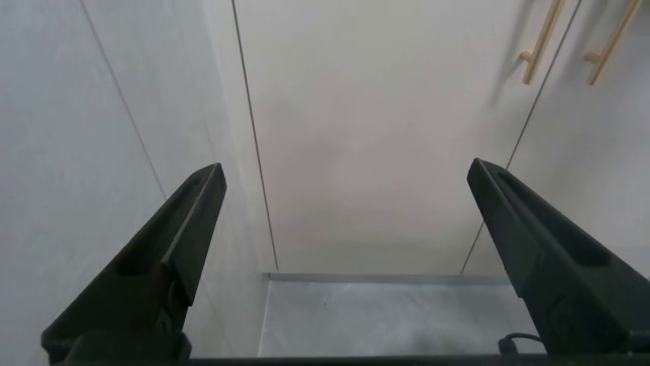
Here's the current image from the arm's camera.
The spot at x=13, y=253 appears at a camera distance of 5.7 in.
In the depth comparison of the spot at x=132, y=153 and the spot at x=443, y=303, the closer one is the spot at x=132, y=153.
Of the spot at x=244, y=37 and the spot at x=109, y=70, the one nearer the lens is the spot at x=109, y=70.
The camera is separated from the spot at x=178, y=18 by 11.6 in.
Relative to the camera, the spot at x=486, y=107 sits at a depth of 18.3 in.
